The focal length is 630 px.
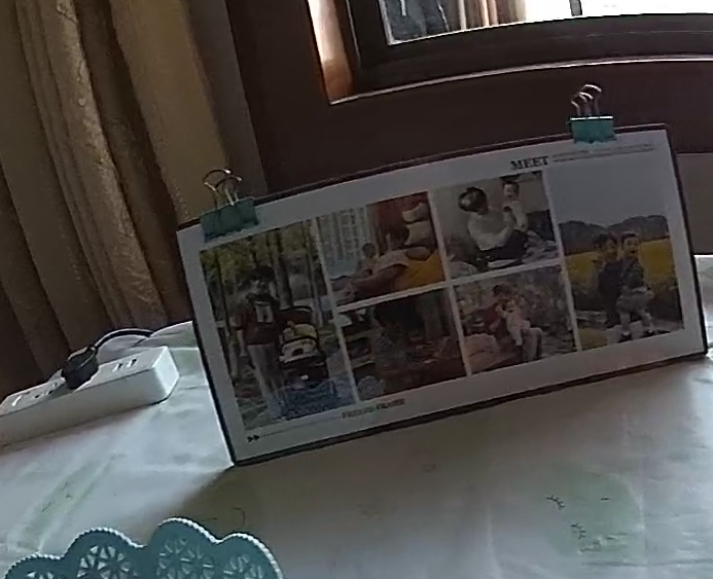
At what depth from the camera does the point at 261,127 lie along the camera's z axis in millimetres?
837

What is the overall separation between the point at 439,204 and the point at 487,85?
1.423ft

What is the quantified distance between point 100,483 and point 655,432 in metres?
0.345

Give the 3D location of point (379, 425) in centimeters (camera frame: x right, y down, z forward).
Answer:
(1.3, 7.7, 35.7)

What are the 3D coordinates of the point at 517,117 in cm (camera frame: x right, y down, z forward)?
(18.0, -21.1, 72.5)

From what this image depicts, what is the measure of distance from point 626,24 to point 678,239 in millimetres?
541

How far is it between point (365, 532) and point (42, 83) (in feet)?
2.320

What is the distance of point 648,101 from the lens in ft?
2.167

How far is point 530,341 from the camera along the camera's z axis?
1.150 ft

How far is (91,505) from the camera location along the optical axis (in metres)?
0.367

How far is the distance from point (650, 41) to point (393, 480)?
2.273 ft

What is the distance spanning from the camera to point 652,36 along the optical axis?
0.723m

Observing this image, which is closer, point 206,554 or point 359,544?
point 206,554

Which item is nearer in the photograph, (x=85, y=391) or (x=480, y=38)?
(x=85, y=391)

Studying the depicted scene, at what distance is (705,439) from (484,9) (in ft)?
2.618

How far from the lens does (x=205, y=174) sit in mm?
782

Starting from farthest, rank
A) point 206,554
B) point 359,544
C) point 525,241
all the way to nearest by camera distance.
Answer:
point 525,241 → point 359,544 → point 206,554

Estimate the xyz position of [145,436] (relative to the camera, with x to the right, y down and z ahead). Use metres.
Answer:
(-0.155, 0.097, 0.433)

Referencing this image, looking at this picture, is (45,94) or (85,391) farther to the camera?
(45,94)

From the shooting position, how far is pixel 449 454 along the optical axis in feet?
1.048

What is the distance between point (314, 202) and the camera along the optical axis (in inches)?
14.01

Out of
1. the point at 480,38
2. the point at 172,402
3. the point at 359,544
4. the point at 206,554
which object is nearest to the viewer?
the point at 206,554

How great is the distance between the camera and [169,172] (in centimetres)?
76.7
